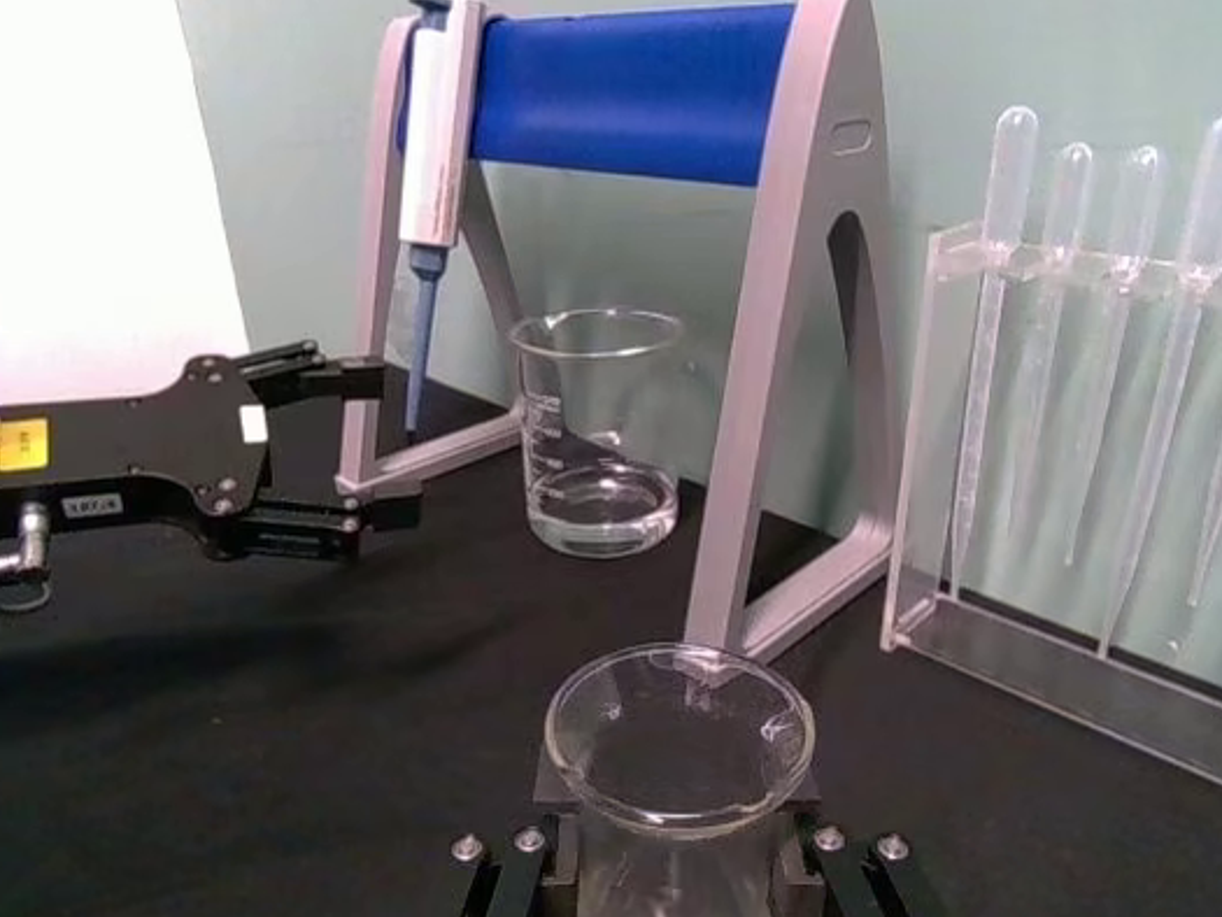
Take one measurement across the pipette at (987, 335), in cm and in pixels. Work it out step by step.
Real size ≈ 20.1 cm
Endpoints: (951, 589), (1020, 107)
Size in pixels = √((1020 − 951)² + (589 − 107)²) = 487 px
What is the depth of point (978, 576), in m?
0.457
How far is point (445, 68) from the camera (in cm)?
44.5
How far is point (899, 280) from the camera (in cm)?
43.7
